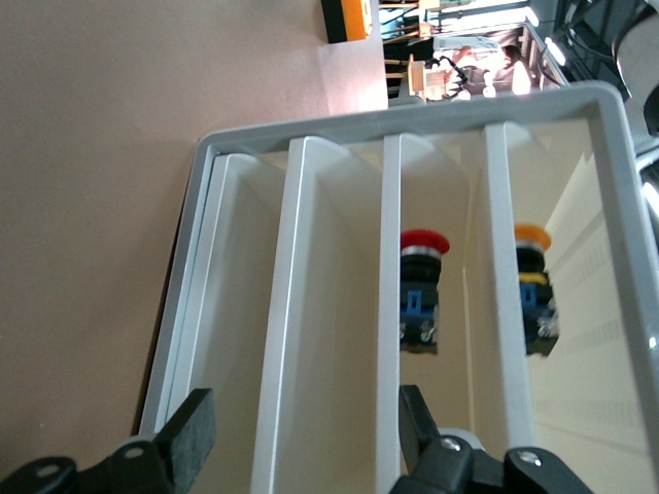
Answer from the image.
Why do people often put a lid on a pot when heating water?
A lid traps heat and steam, so the water boils faster and uses less energy.
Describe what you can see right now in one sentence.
A pale divided bin with a grey rim sits on a brownish surface, holding a red-capped push button and an orange-capped one in separate compartments, with black gripper fingers at the bottom edge and a cluttered, brightly lit background at the top right.
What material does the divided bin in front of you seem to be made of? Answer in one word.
Plastic
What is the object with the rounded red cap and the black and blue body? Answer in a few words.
A red push-button switch
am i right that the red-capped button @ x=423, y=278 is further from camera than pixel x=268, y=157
no
